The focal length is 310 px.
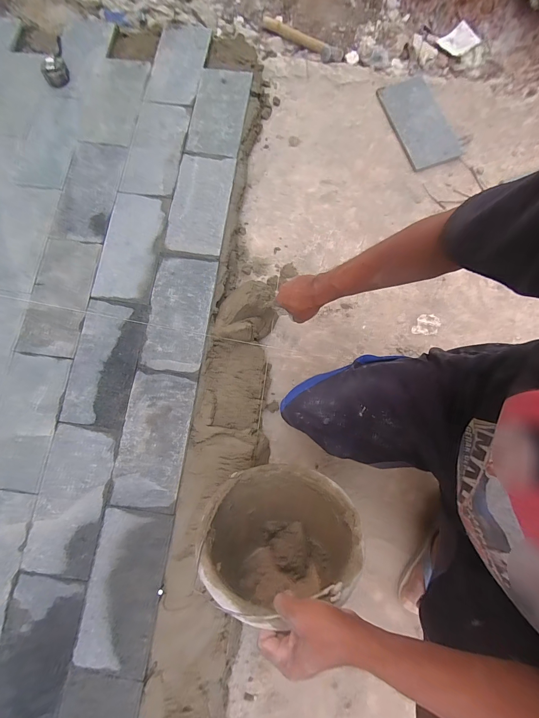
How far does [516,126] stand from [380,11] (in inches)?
24.44

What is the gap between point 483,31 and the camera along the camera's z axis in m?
1.010

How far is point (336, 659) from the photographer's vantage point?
0.334 meters

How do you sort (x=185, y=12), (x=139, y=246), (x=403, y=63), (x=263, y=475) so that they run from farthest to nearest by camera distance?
(x=185, y=12), (x=403, y=63), (x=139, y=246), (x=263, y=475)

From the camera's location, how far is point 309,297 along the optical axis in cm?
56.6

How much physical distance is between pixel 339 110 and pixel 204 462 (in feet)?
3.599

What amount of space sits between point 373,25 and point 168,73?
72.8 cm

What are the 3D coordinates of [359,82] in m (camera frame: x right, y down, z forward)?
(0.284, -0.873, 0.977)

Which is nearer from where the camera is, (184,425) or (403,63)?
(184,425)

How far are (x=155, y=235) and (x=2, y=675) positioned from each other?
98.4 centimetres

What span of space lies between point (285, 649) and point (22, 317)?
0.862 meters

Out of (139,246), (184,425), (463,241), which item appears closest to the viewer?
(463,241)

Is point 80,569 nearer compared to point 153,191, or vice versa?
point 80,569

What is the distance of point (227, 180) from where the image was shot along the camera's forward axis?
32.46 inches

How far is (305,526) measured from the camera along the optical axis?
0.610 metres

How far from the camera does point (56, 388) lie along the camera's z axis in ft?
2.382

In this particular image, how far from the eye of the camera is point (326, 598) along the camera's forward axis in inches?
15.47

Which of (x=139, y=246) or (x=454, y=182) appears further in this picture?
(x=454, y=182)

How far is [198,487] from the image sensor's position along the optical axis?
68.8 cm

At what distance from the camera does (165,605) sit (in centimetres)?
63.2

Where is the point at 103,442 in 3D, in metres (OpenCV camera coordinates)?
(-0.373, 0.188, 0.695)

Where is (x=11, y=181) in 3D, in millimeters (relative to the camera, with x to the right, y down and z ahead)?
(-696, -478, 835)

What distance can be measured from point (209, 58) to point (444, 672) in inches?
55.23
